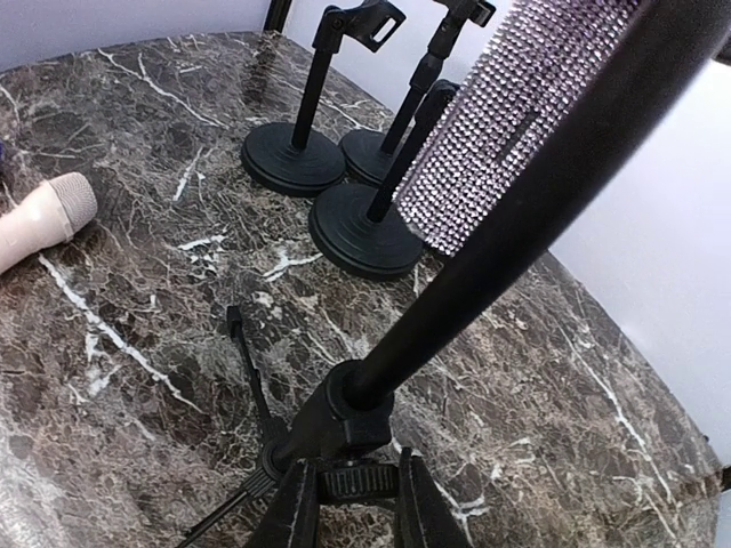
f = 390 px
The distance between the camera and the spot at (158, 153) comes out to 33.7 cm.
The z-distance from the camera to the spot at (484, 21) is 30.2 cm.
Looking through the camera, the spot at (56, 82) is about 34.9 cm away.
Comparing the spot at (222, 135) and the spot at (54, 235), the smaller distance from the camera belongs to the spot at (54, 235).
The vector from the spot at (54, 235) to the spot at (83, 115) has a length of 20.1 cm.
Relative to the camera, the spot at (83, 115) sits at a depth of 33.3 cm.
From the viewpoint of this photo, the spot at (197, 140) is 36.7 cm away.
